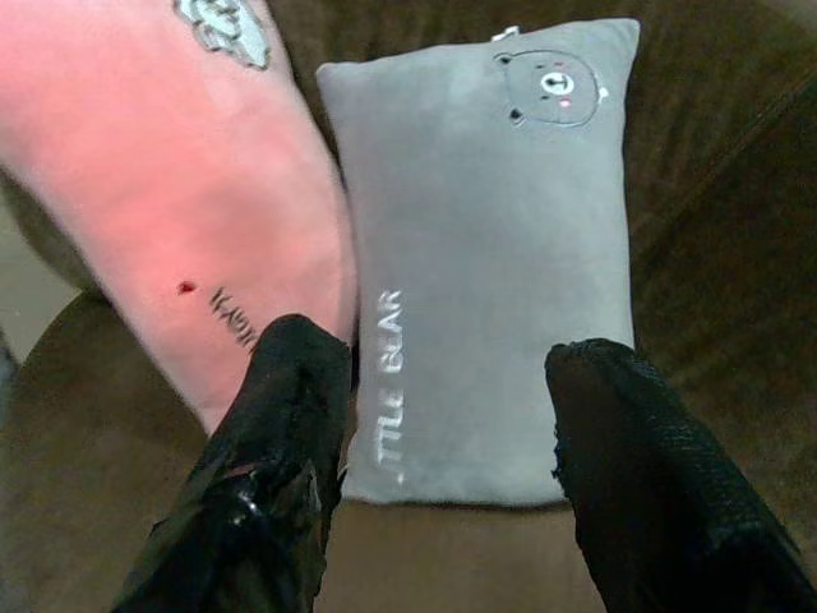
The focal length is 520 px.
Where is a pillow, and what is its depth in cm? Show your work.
Location: (480, 150)
Edge pixels: (478, 44), (506, 503)
Apparent size = sqrt((506 - 478)^2 + (503 - 44)^2) = 460 px
True size: about 34.9 cm
Depth = focal length * true size / apparent size = 520 * 34.9 / 460 = 39.5 cm
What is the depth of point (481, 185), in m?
0.369
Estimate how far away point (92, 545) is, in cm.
39.7
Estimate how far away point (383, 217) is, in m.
0.400
